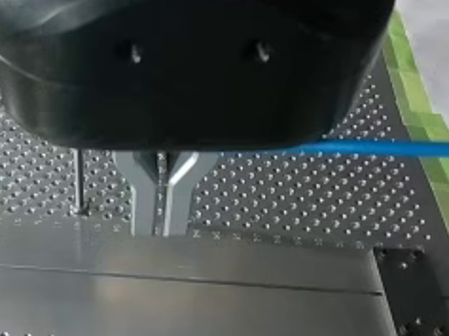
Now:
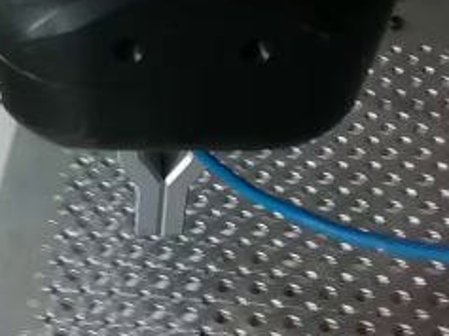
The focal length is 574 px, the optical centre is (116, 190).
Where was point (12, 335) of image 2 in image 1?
out of view
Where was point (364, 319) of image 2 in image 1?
out of view
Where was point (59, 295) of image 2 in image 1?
out of view
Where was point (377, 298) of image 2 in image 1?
out of view
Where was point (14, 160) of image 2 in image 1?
out of view
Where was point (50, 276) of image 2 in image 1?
out of view
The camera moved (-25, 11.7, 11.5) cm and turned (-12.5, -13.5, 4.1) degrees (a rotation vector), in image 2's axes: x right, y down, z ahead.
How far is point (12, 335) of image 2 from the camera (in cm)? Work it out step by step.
In image 1: out of view, so can't triangulate
Depth by eye ≈ 36.8 cm
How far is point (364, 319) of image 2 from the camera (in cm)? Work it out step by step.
In image 1: out of view, so can't triangulate
Depth by eye ≈ 33.4 cm
